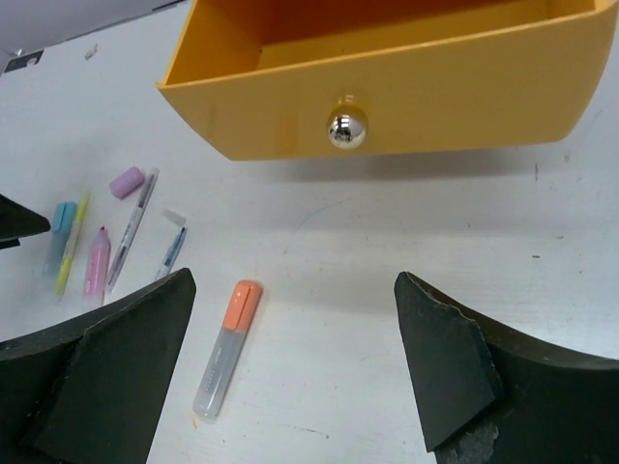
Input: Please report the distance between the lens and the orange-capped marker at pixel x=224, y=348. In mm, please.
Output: 326
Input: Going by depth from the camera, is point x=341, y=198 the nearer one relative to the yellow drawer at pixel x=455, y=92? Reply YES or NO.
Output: NO
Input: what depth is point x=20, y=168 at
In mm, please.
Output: 589
